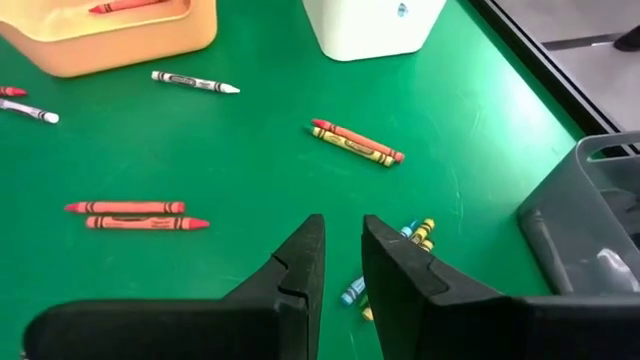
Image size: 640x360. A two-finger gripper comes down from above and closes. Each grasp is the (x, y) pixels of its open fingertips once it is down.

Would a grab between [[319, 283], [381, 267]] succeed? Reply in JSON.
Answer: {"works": false, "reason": "slips"}

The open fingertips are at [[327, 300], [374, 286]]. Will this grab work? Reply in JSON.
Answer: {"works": true}

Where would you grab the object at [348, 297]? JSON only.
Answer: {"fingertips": [[317, 305], [384, 284]]}

